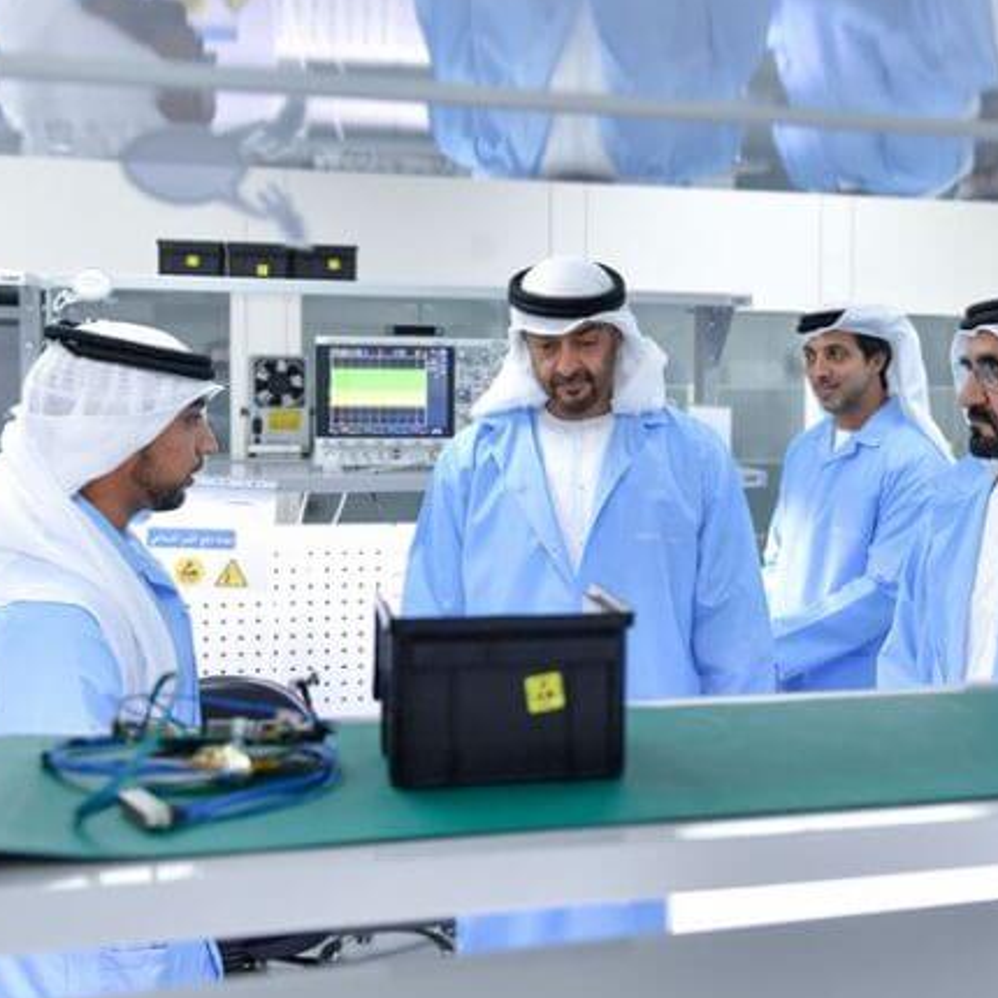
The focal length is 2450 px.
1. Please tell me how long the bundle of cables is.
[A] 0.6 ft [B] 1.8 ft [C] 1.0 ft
C
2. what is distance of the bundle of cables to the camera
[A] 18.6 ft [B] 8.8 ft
B
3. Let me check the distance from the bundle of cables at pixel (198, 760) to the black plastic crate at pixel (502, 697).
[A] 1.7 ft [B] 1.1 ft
B
